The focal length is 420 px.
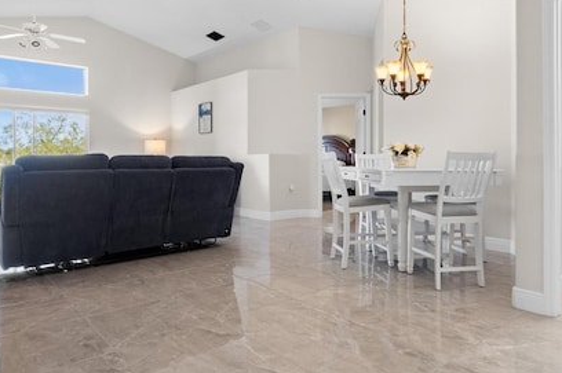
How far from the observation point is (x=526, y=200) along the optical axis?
104 inches

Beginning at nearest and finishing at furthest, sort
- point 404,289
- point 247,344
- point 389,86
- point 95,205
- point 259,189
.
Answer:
point 247,344, point 404,289, point 95,205, point 389,86, point 259,189

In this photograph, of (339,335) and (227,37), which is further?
(227,37)

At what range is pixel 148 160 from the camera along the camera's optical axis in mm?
4026

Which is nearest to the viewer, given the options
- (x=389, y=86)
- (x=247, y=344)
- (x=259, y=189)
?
(x=247, y=344)

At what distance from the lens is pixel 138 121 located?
354 inches

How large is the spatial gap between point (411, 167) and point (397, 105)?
184cm

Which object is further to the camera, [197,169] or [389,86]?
[389,86]

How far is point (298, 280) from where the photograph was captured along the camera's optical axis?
346 centimetres

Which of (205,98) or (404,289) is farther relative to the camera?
(205,98)

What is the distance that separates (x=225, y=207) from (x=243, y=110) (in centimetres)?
277

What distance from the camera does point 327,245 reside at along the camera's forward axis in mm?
4756

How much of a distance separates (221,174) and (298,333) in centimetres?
234

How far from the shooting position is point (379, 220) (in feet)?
17.1

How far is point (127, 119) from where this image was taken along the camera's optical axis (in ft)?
29.1

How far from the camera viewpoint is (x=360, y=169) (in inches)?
149

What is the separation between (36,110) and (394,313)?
784 cm

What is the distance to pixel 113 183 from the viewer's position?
3795mm

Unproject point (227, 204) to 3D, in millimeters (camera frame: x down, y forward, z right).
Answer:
(182, 4666, -572)

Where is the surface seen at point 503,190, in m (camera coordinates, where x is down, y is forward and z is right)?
(0.04, 4.30, 2.33)

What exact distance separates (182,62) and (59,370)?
27.3 feet

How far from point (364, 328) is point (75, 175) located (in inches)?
103

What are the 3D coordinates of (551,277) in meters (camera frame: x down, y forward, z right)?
(0.56, 2.59, 1.69)
